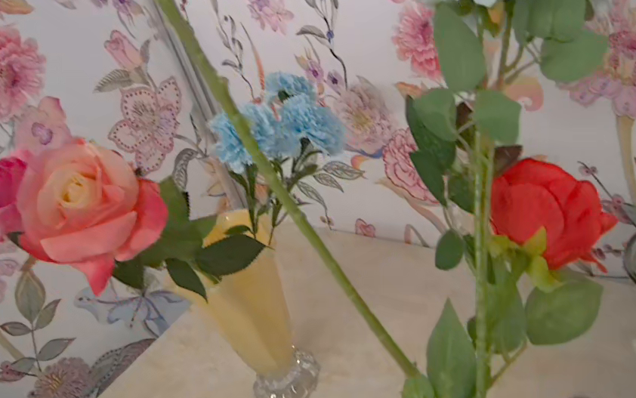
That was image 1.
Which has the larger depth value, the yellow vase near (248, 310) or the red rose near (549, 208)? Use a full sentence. Looking at the yellow vase near (248, 310) and the red rose near (549, 208), the one further back is the yellow vase.
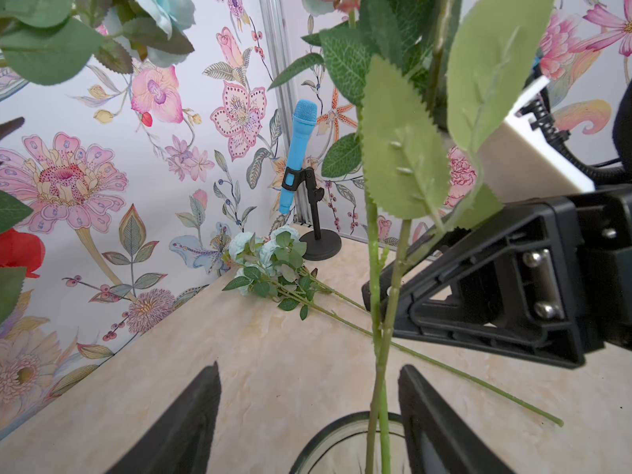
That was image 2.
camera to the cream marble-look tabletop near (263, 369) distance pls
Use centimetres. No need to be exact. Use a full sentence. The estimated depth of the cream marble-look tabletop near (263, 369) from the camera is 41 centimeters.
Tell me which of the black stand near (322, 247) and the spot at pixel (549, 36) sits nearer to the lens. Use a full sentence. Comparing the black stand near (322, 247) and the spot at pixel (549, 36), the smaller distance from the camera belongs to the spot at pixel (549, 36).
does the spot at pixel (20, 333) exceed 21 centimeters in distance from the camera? yes
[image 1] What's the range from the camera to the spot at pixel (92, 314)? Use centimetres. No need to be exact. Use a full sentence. The spot at pixel (92, 314) has a depth from the camera of 90 centimeters.
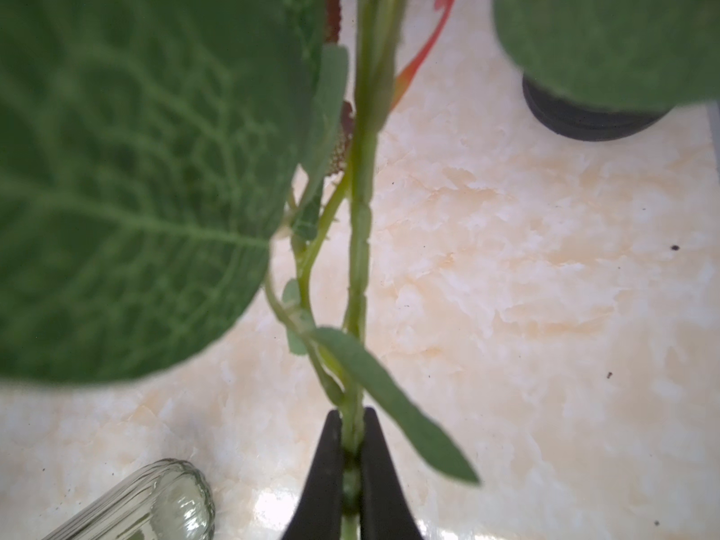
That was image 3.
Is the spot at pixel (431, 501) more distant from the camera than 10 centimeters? yes
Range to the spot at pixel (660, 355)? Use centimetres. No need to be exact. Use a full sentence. The range from the camera to the spot at pixel (660, 355) is 22 centimeters.
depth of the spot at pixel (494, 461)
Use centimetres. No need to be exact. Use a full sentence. The spot at pixel (494, 461) sits 24 centimeters from the camera.
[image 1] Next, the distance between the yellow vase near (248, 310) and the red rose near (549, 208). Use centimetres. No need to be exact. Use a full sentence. The direct distance between the yellow vase near (248, 310) and the red rose near (549, 208) works out to 39 centimeters.
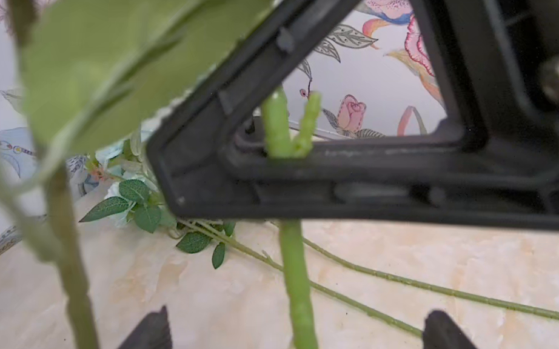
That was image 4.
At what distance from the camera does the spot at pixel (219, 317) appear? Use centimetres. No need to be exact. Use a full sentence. Measured from the camera, the spot at pixel (219, 317) is 43 centimeters away.
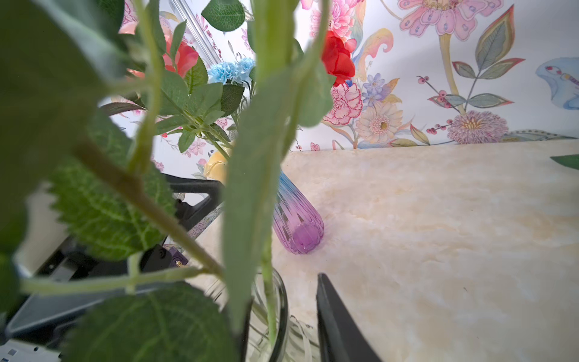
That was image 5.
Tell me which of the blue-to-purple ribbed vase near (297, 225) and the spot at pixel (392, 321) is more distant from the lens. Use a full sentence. Given the blue-to-purple ribbed vase near (297, 225) and the spot at pixel (392, 321), the farther one from the lens is the blue-to-purple ribbed vase near (297, 225).
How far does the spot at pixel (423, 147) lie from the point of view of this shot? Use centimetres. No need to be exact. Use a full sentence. Measured from the camera, the spot at pixel (423, 147) is 49 centimeters away.
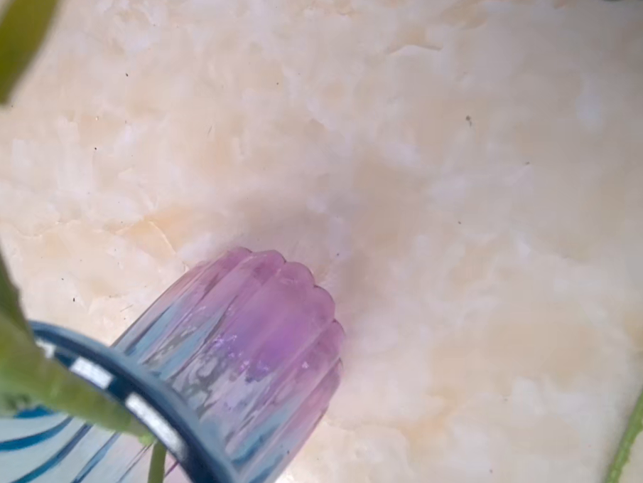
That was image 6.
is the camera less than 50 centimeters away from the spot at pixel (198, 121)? yes
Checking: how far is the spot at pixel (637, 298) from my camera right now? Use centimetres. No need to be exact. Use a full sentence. Looking through the camera, the spot at pixel (637, 298) is about 28 centimeters away.
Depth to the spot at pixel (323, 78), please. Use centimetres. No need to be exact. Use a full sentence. The camera's distance to the spot at pixel (323, 78) comes out to 29 centimeters.
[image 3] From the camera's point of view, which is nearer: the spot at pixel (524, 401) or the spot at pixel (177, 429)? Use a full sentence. In the depth comparison of the spot at pixel (524, 401) and the spot at pixel (177, 429), the closer one is the spot at pixel (524, 401).
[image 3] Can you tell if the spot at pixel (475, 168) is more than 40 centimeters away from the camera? no
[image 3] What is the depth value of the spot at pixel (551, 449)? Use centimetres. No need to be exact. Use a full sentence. Measured from the camera, the spot at pixel (551, 449) is 23 centimeters away.
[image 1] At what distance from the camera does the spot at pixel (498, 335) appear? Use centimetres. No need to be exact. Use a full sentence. The estimated depth of the spot at pixel (498, 335) from the camera is 31 centimeters.
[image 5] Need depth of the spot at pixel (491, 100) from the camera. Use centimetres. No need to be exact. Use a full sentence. The range from the camera to the spot at pixel (491, 100) is 37 centimeters.
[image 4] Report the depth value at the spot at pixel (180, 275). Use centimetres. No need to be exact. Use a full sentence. The distance from the camera to the spot at pixel (180, 275) is 47 centimeters.
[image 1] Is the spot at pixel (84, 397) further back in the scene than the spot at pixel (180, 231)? yes
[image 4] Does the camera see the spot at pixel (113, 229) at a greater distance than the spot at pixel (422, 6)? yes
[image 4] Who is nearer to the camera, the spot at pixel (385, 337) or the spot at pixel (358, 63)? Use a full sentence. For the spot at pixel (385, 337) versus the spot at pixel (358, 63), closer to the camera is the spot at pixel (385, 337).
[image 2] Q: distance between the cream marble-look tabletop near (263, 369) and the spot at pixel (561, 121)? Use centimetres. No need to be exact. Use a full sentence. The cream marble-look tabletop near (263, 369) and the spot at pixel (561, 121) sit about 59 centimeters from each other.
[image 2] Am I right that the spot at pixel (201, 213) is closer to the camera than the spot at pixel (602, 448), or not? no
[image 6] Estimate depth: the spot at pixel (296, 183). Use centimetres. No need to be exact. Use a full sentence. The distance from the camera to the spot at pixel (296, 183) is 29 centimeters.
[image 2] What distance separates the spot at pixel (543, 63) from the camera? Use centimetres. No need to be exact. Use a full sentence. Relative to the camera, the spot at pixel (543, 63) sits at a depth of 40 centimeters.
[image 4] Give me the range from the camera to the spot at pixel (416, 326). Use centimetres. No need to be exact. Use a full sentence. The spot at pixel (416, 326) is at a depth of 39 centimeters.
